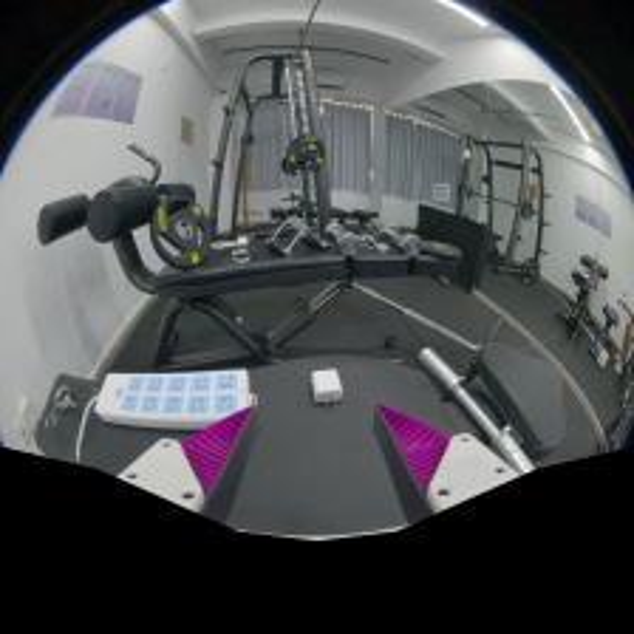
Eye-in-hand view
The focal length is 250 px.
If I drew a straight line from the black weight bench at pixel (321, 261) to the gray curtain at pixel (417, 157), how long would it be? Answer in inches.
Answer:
188
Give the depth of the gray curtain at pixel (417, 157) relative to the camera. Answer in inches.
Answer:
153
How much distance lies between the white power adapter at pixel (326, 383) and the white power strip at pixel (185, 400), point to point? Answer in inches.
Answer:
9
